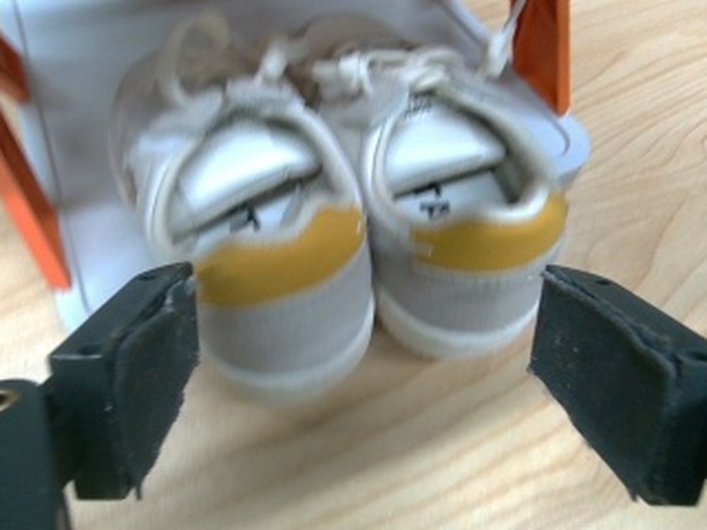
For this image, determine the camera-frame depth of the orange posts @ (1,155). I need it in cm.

About 14.9 cm.

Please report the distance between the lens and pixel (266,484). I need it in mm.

About 158 mm.

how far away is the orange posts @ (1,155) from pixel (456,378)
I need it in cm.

About 17.6 cm.

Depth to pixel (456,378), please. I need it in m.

About 0.182 m.

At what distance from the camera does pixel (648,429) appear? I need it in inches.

About 2.8 in.

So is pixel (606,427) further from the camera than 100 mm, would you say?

Nope.

